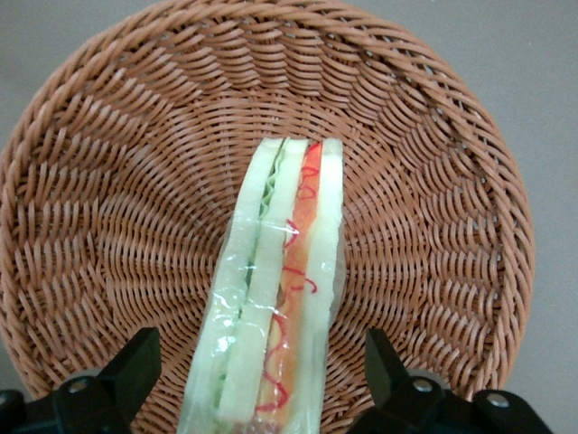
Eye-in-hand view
If you want to line up with the basket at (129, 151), is it a left or a right move?
left
What is the up/down distance the TCP must travel in the tool frame to align with the basket? A rough figure will do. Say it as you would aloud.
up nine centimetres
Tell me how far into the scene the basket sits, measured from the camera. A rough figure will do. Say it as you would aloud.
twenty-two centimetres
